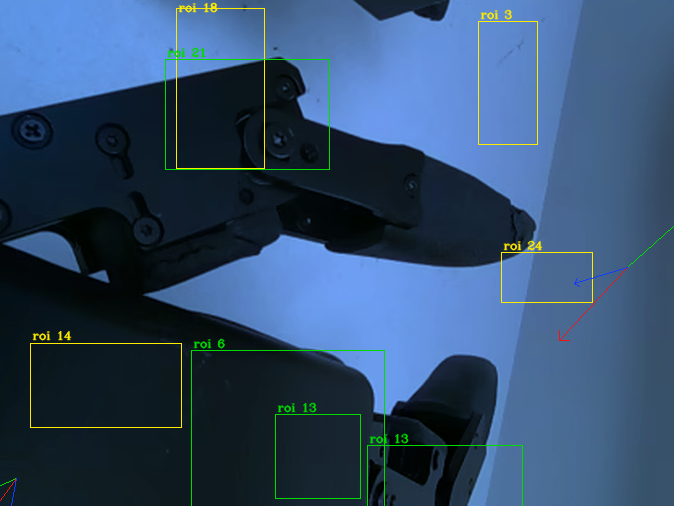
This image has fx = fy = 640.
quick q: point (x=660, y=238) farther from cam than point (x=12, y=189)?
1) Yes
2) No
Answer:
1)
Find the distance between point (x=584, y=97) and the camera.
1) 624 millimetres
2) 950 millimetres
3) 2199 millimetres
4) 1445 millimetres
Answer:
2)
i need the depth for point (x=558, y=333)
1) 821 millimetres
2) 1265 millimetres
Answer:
1)
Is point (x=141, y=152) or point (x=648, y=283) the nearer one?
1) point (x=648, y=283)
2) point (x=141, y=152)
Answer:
2)
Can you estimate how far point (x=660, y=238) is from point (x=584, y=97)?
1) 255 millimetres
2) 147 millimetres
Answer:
1)
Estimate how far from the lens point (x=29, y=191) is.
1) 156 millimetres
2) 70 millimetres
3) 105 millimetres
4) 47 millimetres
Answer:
2)
